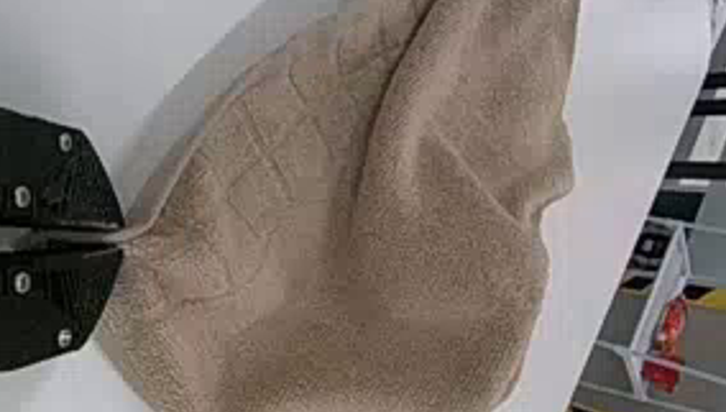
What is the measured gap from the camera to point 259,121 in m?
0.25

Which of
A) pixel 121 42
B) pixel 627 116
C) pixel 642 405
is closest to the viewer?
pixel 121 42

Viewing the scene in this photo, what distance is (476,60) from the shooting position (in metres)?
0.35

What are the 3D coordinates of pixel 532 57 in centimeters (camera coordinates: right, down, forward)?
(11.0, -9.7, 38.3)

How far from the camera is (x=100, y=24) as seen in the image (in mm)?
205

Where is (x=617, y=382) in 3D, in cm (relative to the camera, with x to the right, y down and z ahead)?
(89.8, 63.2, 204.1)

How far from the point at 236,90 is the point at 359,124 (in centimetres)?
7.2

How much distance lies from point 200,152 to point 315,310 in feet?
0.33

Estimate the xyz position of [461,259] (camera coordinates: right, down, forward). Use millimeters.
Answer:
(53, 30, 311)

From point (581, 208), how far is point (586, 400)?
1.80 meters

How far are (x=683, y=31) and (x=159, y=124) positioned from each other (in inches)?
26.51

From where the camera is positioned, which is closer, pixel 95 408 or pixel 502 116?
pixel 95 408

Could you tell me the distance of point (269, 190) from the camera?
10.25 inches

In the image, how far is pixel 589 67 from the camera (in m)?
0.52

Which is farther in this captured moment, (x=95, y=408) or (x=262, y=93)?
(x=262, y=93)

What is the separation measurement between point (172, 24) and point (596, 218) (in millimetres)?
458

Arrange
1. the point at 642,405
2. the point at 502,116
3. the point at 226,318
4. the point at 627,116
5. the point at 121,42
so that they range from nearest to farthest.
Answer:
1. the point at 121,42
2. the point at 226,318
3. the point at 502,116
4. the point at 627,116
5. the point at 642,405

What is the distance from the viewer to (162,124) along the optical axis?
226 mm

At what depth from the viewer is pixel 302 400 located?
0.26 m

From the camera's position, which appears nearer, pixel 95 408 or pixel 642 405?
pixel 95 408

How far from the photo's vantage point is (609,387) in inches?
80.50

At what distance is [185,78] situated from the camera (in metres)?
0.23

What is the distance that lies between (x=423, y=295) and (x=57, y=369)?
0.18m
